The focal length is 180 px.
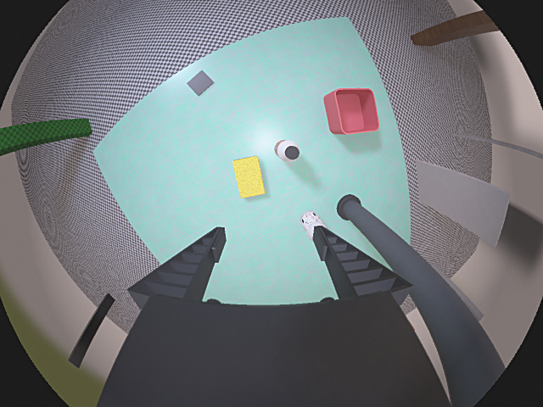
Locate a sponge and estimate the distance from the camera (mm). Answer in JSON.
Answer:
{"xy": [249, 176], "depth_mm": 490}

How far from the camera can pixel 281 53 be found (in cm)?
38.9

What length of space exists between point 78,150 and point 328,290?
8.598ft

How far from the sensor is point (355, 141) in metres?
0.501

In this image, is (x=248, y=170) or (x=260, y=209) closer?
(x=248, y=170)

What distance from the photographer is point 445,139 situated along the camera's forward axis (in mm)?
1377

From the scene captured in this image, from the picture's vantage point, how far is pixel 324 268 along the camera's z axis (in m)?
0.674

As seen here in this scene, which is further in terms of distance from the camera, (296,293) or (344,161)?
(296,293)

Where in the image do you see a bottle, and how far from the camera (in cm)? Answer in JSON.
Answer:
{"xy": [288, 151], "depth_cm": 36.6}

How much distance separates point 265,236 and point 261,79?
49.5 cm

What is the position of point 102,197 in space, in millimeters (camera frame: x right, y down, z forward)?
(-1809, -68, 1298)

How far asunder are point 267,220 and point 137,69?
1.735 metres

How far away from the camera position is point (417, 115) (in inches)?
50.11

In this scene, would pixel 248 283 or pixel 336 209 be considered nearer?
pixel 336 209

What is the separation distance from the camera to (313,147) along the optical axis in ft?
1.644

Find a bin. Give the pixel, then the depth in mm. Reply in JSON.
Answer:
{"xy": [351, 111], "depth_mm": 463}

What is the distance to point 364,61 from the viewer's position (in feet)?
1.315

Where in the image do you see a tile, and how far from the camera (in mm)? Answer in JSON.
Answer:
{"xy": [200, 83], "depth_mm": 400}

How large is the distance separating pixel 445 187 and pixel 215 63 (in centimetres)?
199.1

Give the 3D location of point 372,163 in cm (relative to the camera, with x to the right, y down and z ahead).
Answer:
(34.2, -13.7, 53.1)

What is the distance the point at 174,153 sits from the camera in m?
0.468
